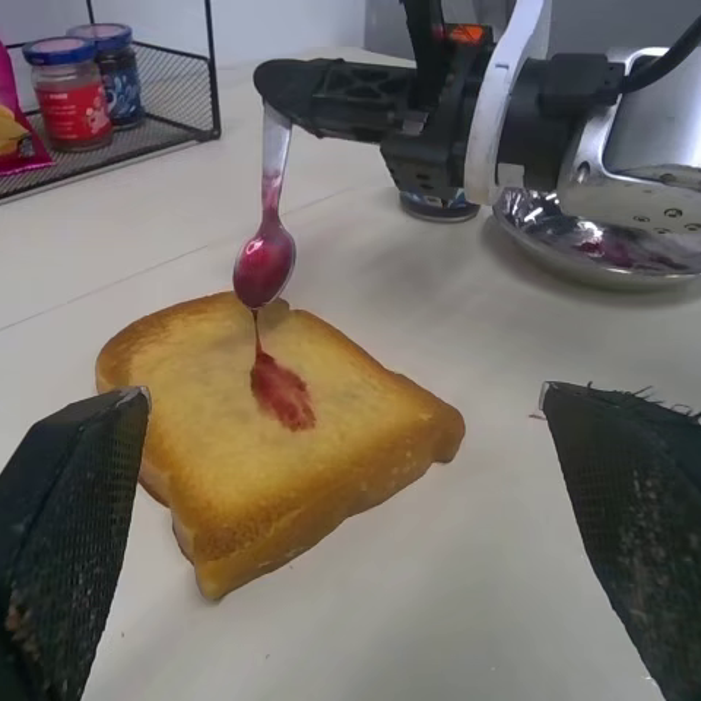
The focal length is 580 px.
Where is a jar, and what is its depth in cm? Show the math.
Position in the image: (64, 73)
Edges: (57, 38), (80, 149)
Size in pixels = sqrt((80 - 57)^2 + (149 - 38)^2) = 113 px
Actual size: about 9.1 cm
Distance = focal length * actual size / size in pixels = 580 * 9.1 / 113 = 46.7 cm
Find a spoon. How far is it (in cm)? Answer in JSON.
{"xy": [263, 266], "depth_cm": 25.0}
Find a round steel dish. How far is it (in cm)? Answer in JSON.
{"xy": [624, 269], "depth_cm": 29.9}
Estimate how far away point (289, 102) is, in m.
0.238
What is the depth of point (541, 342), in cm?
28.8
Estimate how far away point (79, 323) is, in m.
0.304
